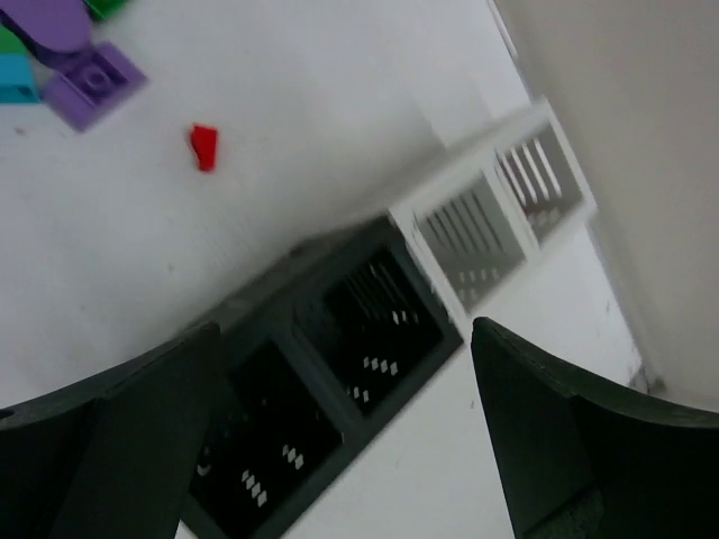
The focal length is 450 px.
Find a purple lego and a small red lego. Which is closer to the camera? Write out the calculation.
Purple lego: pixel (93, 83), depth ≈ 30.1 cm
Small red lego: pixel (203, 137), depth ≈ 34.0 cm
Depths: 30.1 < 34.0
Answer: purple lego
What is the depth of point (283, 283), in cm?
25.2
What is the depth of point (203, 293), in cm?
34.4
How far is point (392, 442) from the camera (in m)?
0.42
